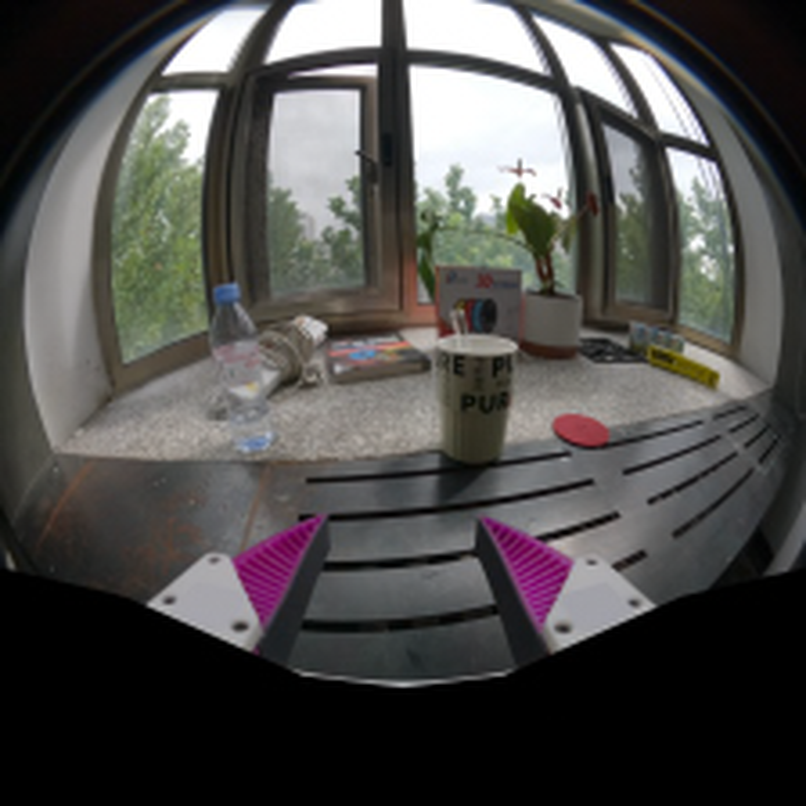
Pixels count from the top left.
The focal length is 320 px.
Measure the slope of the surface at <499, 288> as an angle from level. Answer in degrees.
about 88°
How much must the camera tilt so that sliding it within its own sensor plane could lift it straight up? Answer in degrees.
about 25°
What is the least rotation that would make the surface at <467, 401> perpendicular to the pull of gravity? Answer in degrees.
about 88°
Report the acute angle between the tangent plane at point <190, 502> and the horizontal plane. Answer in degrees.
about 0°
